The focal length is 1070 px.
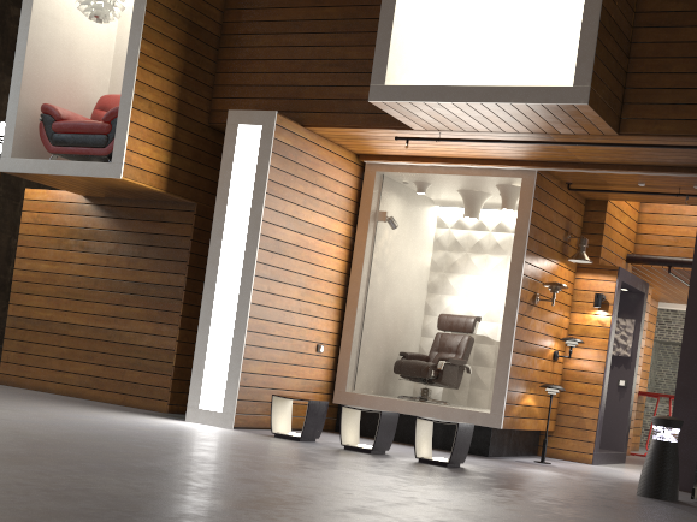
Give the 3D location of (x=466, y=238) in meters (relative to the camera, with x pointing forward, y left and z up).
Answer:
(13.09, -1.45, 0.27)

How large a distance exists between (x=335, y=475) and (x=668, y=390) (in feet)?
47.5

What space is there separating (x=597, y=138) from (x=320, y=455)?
375 cm

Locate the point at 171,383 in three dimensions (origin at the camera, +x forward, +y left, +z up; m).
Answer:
(11.26, 1.84, -1.28)

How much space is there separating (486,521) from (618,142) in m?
4.85

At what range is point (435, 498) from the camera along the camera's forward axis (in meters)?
6.52

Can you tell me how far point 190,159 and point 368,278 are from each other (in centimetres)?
229

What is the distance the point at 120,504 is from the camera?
4736mm

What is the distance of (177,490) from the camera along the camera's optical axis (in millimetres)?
5437

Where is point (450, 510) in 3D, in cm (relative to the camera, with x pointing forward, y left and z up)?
(600, -58, -143)

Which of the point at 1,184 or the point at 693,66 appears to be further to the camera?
the point at 1,184

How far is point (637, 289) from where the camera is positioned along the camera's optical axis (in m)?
12.9

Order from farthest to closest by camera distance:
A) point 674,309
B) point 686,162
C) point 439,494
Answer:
point 674,309 → point 686,162 → point 439,494

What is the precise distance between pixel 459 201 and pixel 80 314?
15.1ft

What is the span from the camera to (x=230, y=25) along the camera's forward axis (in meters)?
11.6

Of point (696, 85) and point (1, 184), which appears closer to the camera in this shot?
point (696, 85)

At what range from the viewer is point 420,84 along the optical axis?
10028mm

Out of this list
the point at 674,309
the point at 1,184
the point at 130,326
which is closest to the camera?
the point at 130,326

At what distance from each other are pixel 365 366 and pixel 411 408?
974 millimetres

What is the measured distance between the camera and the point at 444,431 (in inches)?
442

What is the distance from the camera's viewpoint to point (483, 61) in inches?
430

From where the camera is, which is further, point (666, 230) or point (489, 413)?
point (666, 230)

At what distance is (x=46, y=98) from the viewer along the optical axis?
1157 cm
